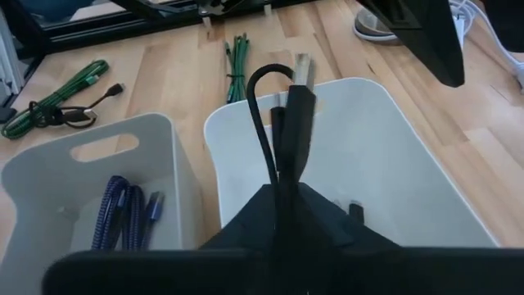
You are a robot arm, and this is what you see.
<question>How far does the hand have to reach forward to get level with the white container at <53, 183>?</question>
<answer>approx. 11 cm</answer>
<question>Relative to my fingertips, how far to the side is the white container at <53, 183>?</question>
<answer>left by 19 cm</answer>
